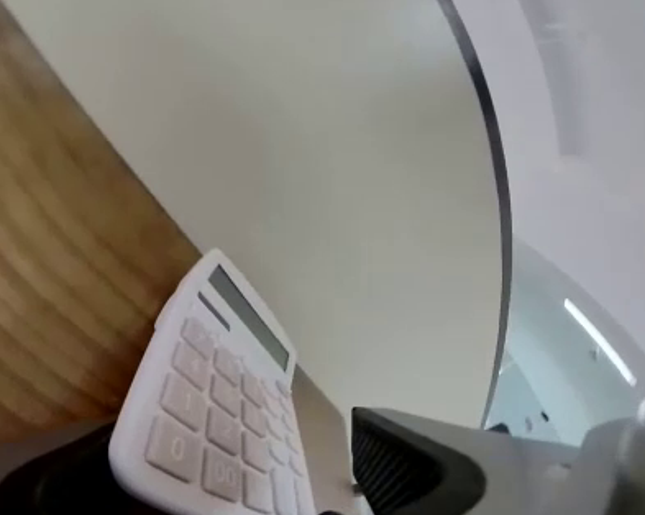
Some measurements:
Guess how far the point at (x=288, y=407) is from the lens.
13.2 cm or so.
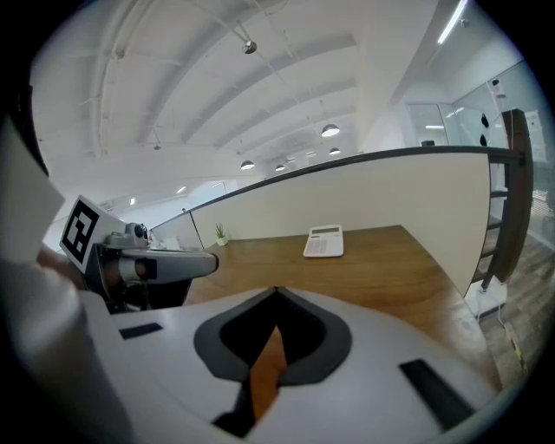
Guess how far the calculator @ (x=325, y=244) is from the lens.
40.1 cm or so.
